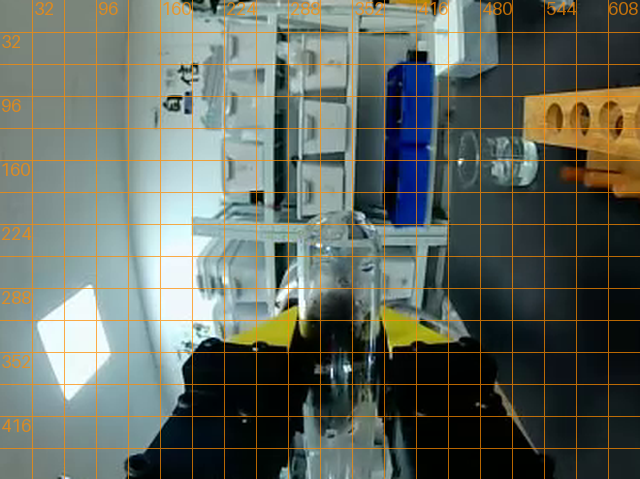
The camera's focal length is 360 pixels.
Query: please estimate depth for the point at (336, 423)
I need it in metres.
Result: 0.12
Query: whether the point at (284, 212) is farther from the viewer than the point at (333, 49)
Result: yep
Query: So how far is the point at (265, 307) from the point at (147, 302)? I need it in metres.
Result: 1.31
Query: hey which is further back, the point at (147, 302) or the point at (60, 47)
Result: point at (147, 302)
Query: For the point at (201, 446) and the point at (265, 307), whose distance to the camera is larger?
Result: point at (265, 307)
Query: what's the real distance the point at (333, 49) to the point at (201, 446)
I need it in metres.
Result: 1.79
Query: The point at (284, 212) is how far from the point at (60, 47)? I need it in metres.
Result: 1.75
